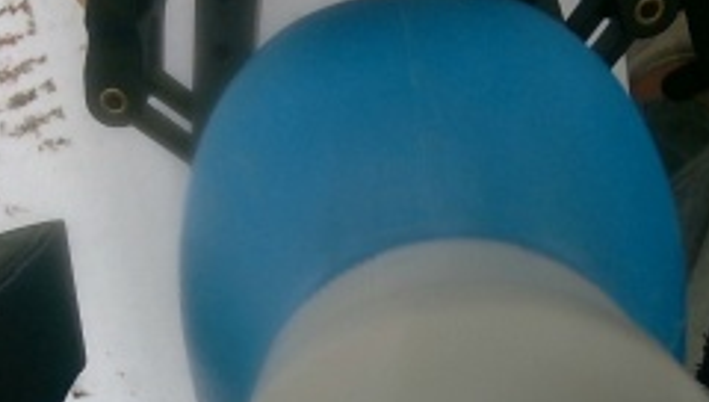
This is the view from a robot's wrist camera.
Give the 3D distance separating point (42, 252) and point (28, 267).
0.5 centimetres or so.
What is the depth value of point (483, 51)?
About 7.1 centimetres from the camera.
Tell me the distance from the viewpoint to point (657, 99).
Looks like 60.1 centimetres.
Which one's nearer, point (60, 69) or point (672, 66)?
Going with point (60, 69).
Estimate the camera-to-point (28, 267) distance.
9.4 centimetres.
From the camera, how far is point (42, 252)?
9.9 centimetres or so.
